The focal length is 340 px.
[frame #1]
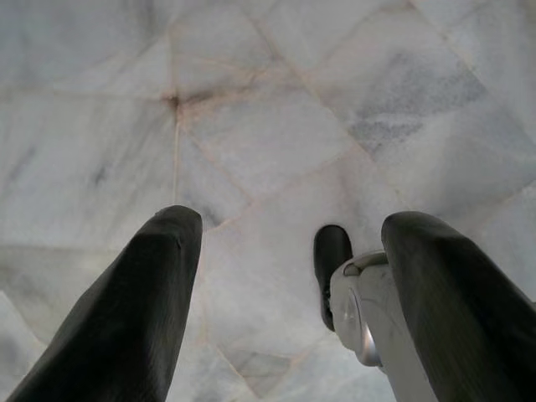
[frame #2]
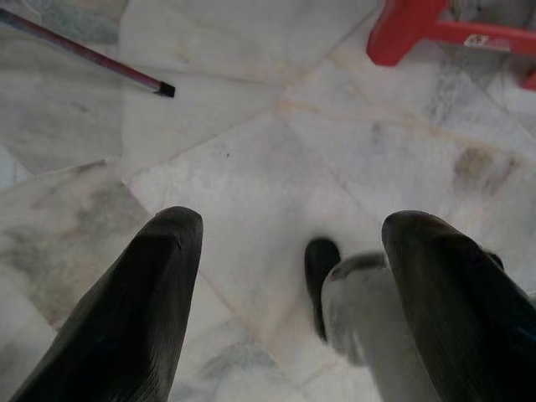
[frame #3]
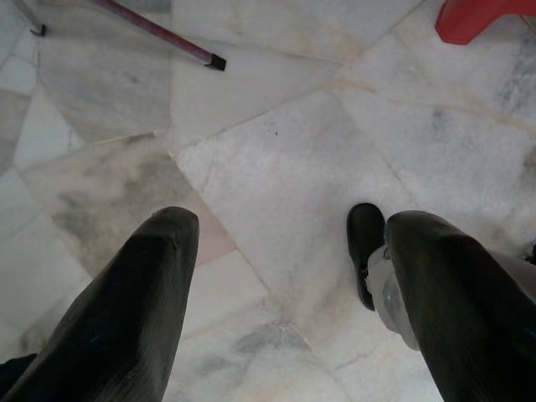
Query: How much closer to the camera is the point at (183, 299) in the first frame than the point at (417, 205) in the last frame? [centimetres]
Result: 54.1 centimetres
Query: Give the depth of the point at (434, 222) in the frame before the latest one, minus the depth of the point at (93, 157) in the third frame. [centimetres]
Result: -62.9 centimetres
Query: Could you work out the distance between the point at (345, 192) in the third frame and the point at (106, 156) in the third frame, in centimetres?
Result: 49.4 centimetres
